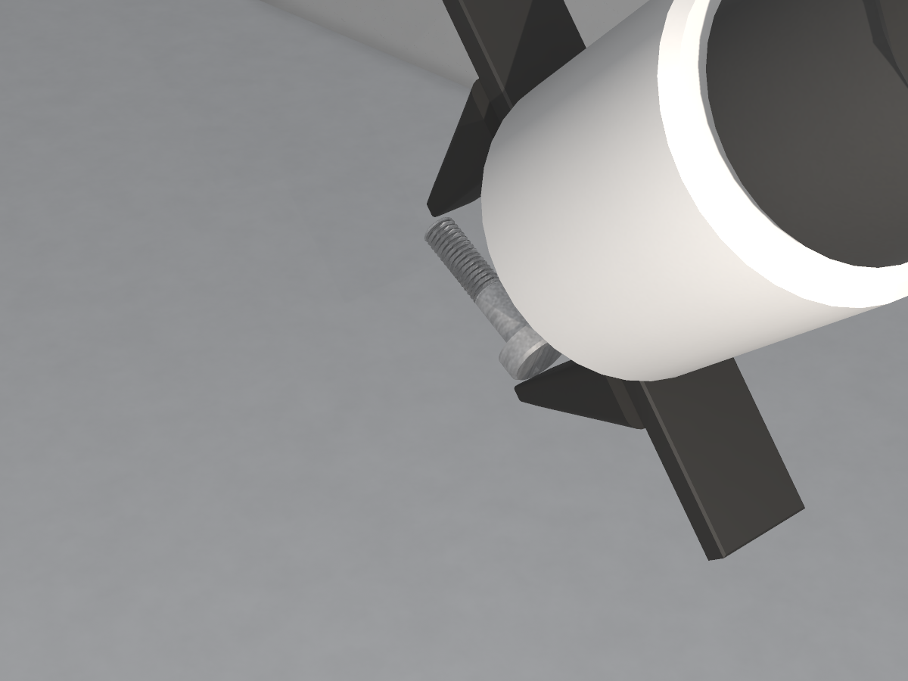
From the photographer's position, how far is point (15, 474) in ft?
7.417

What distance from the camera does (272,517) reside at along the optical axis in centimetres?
219.4

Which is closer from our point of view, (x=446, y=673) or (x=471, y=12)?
(x=471, y=12)

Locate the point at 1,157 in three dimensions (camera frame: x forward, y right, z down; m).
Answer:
(3.045, -0.900, -0.363)

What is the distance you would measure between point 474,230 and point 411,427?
60.0 centimetres

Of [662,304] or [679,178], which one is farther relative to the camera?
[662,304]

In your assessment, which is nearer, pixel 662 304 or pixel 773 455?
pixel 662 304

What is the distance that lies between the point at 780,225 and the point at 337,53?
332.5 cm

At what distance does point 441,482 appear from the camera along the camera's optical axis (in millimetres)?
2264

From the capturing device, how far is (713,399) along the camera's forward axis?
0.953 feet

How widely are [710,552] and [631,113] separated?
0.315ft

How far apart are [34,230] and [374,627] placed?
119.4 centimetres

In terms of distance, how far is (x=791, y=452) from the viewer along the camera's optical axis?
233.6 centimetres

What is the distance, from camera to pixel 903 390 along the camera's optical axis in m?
2.470

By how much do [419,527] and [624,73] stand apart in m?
1.974

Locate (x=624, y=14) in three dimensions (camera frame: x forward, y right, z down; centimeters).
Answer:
(295.4, 32.9, -62.8)

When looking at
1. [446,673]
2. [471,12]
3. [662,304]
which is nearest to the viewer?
[662,304]

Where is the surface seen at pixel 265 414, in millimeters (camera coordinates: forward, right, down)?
(2389, -293, 115)

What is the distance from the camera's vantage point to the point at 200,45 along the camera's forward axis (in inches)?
137.51

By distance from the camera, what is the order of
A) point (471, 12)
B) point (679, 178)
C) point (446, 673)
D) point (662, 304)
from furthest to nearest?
point (446, 673) > point (471, 12) > point (662, 304) > point (679, 178)

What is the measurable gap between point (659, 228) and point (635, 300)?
2.0 cm

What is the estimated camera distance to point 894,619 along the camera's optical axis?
2052 millimetres

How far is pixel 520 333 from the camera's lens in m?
0.326
